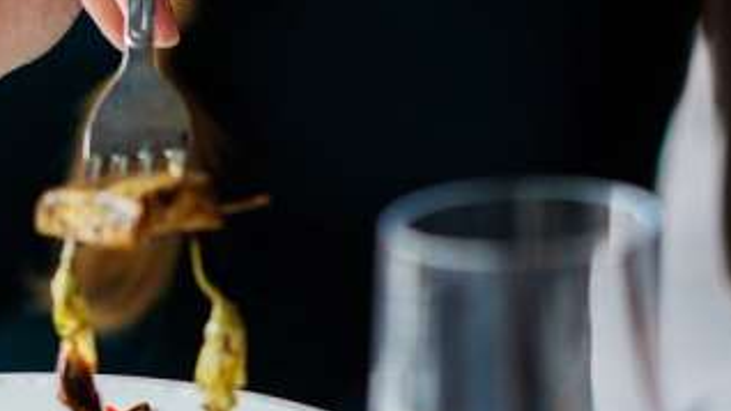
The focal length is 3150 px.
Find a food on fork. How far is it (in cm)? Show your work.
Position in the image: (129, 210)
Edges: (37, 219), (214, 200)
Span in the image = sqrt((214 - 37)^2 + (219 - 200)^2) = 178 px
Real span ≈ 4.8 cm
Depth = focal length * real span / span in the image = 3150 * 4.8 / 178 = 84.9 cm
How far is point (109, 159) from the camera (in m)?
0.897
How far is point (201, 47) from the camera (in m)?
1.259
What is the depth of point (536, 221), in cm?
71.2
